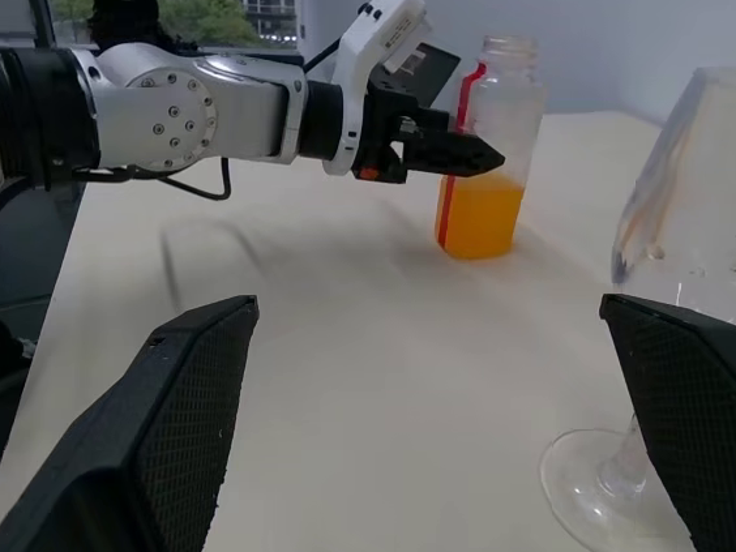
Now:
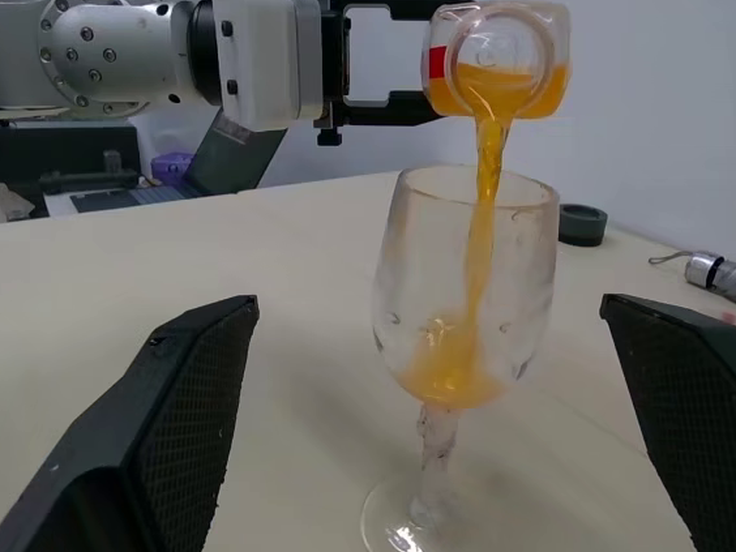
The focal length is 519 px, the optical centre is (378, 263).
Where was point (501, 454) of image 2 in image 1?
out of view
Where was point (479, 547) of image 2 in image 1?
hidden
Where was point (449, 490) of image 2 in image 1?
hidden
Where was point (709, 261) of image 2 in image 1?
out of view
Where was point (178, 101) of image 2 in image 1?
moved
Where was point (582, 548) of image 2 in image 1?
out of view
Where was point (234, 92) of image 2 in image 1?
moved
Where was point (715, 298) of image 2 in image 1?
out of view
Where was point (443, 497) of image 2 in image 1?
hidden
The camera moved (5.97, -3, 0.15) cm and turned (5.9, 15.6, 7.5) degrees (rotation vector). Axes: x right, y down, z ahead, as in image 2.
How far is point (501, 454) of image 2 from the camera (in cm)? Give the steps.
Match in image 1: out of view, so can't triangulate
Depth by eye ≈ 30.0 cm
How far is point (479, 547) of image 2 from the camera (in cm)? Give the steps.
Match in image 1: hidden, so can't triangulate
Depth by eye ≈ 24.4 cm
